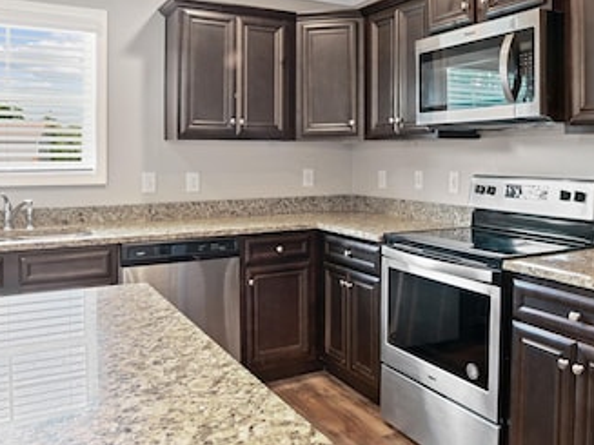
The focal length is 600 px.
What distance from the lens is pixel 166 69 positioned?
12.4 feet

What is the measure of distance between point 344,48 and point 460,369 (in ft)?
6.88

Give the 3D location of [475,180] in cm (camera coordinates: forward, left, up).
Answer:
(320, -97, 23)

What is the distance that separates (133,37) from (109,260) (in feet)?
4.71

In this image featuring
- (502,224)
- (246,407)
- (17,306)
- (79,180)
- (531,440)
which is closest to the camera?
(246,407)

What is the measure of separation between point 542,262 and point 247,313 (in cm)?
180

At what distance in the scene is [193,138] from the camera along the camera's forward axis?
360cm

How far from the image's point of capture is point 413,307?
2.82 m

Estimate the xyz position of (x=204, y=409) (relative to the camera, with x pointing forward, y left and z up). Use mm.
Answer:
(1005, 143, -292)

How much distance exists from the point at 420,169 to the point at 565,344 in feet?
6.10

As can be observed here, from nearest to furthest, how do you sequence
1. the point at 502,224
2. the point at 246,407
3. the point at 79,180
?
the point at 246,407 → the point at 502,224 → the point at 79,180

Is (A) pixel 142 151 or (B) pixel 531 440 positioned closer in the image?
(B) pixel 531 440

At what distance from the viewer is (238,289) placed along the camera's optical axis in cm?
345

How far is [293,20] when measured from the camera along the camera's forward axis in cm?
372

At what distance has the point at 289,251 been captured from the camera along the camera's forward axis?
355 centimetres

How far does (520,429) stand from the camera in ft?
7.43

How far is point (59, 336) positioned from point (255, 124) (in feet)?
8.15

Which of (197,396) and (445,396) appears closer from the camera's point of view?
(197,396)

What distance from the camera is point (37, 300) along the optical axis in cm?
176

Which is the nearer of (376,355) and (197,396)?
(197,396)

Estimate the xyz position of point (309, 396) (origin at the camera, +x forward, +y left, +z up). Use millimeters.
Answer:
(3428, -80, -947)

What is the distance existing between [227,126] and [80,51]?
96 cm

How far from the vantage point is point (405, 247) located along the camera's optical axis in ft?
9.25
